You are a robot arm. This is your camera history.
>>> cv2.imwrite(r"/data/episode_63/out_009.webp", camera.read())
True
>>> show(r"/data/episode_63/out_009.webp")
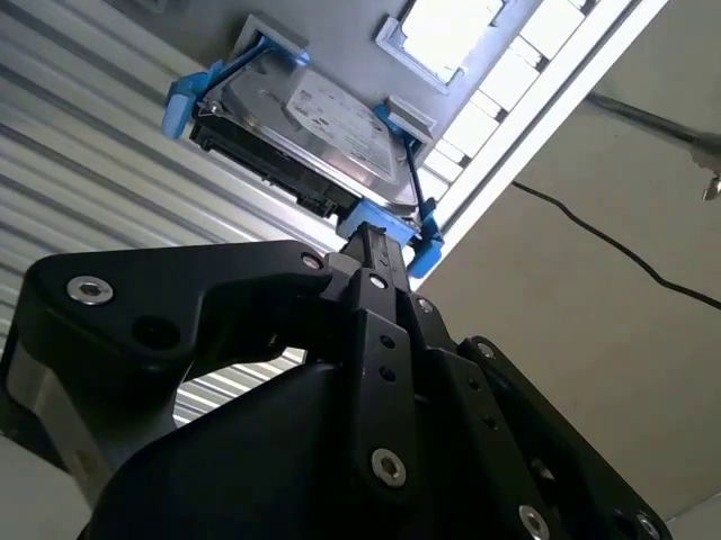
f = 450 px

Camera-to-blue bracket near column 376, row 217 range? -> Around 7 inches.
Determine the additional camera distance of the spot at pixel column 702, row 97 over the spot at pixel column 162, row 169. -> Around 29 inches.
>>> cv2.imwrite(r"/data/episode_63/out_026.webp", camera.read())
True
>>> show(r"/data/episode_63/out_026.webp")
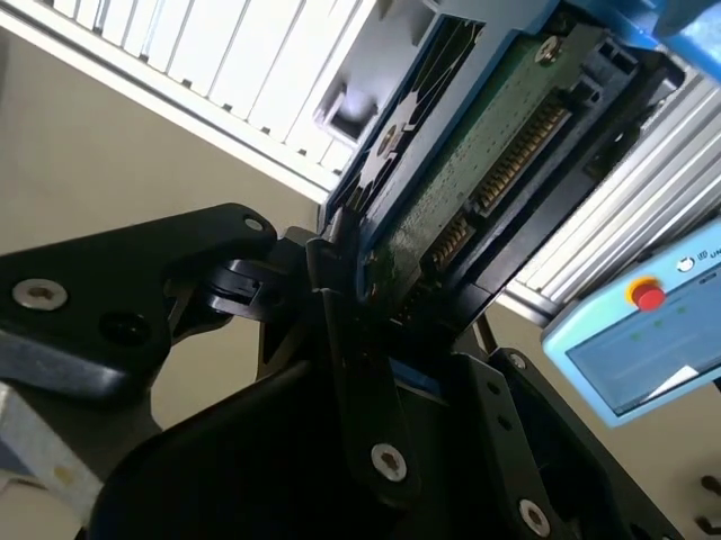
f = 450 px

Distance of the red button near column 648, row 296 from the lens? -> Around 18 inches.
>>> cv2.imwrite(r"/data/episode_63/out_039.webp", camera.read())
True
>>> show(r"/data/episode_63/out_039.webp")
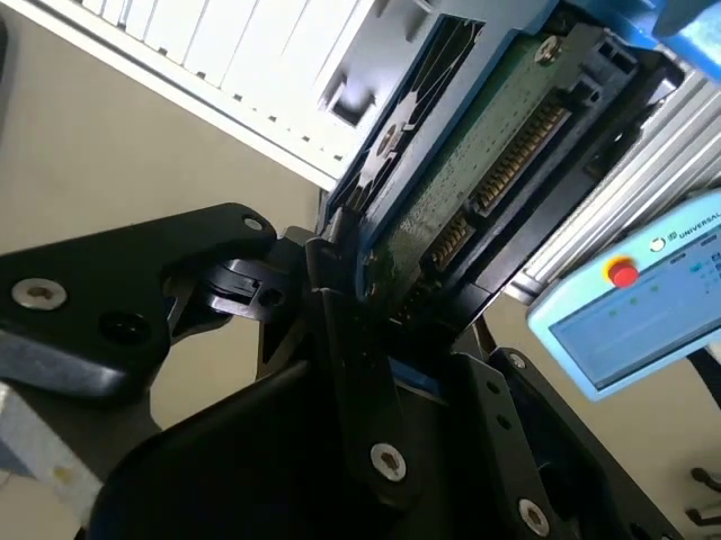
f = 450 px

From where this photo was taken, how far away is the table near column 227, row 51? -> Around 17 inches.
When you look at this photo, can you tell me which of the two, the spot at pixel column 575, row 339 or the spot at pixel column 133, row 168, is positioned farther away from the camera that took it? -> The spot at pixel column 133, row 168.
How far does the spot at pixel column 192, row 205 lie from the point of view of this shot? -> Around 56 inches.
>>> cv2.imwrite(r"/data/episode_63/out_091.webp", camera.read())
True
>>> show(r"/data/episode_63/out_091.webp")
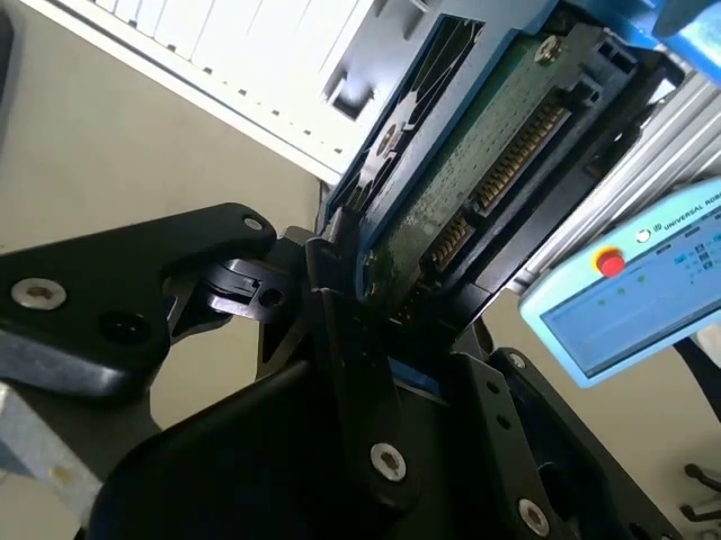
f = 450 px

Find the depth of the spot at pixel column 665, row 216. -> Around 20 inches.
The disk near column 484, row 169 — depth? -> Around 4 inches.
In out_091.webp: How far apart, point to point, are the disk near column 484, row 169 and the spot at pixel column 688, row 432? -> Around 99 inches.
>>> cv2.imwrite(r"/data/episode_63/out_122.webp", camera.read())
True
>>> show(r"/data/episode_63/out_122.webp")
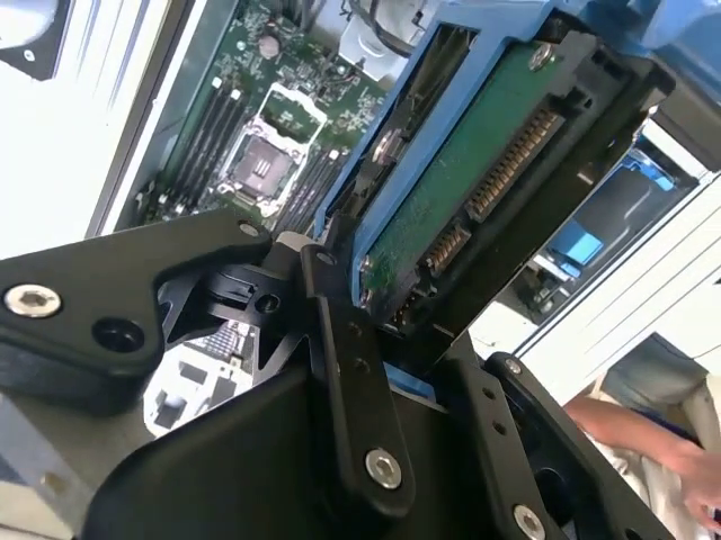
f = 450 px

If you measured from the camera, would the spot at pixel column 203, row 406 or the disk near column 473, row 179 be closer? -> The disk near column 473, row 179.
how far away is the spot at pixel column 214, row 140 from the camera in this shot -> Around 19 inches.
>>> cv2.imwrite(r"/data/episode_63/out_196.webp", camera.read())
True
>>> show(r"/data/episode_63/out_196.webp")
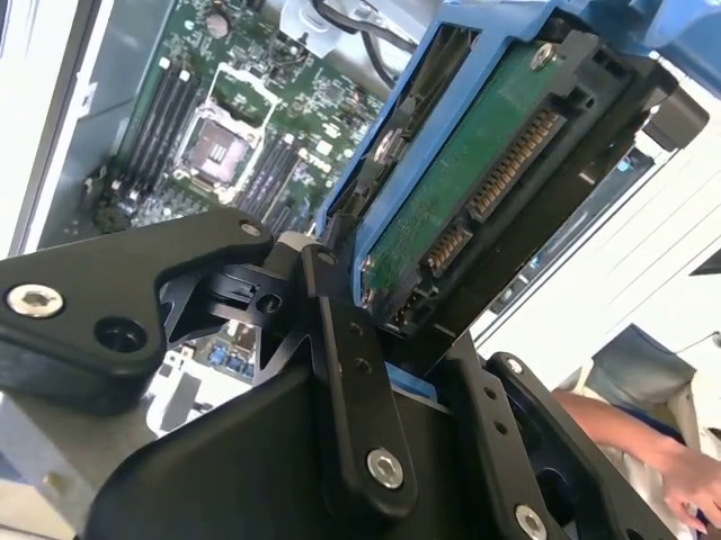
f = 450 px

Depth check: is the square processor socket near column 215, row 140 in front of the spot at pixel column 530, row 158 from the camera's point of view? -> No.
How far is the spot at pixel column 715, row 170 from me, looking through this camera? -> Around 21 inches.
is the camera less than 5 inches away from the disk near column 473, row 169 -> Yes.
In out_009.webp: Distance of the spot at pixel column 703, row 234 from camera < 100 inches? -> Yes.
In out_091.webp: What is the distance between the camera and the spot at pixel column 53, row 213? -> Around 58 inches.
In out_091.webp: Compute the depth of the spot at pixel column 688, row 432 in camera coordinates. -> Around 78 inches.
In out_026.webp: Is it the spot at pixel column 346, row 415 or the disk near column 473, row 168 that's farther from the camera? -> The disk near column 473, row 168.
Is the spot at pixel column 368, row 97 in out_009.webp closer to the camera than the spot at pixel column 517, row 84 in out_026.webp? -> No.
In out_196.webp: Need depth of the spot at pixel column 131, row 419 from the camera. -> Around 3 inches.
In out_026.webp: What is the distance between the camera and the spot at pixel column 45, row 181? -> Around 52 inches.
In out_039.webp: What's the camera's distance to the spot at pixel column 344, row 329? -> Around 4 inches.
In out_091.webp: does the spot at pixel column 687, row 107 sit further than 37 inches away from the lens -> No.
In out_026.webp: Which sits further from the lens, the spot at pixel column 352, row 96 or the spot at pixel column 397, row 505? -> The spot at pixel column 352, row 96.
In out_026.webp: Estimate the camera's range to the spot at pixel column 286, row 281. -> Around 4 inches.
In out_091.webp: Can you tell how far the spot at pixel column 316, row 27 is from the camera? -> Around 18 inches.
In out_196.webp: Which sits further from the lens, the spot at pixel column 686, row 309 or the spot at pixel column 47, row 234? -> The spot at pixel column 686, row 309.
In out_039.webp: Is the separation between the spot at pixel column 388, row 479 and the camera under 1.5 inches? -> No.
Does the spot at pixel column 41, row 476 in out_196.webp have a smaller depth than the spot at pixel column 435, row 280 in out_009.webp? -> Yes.
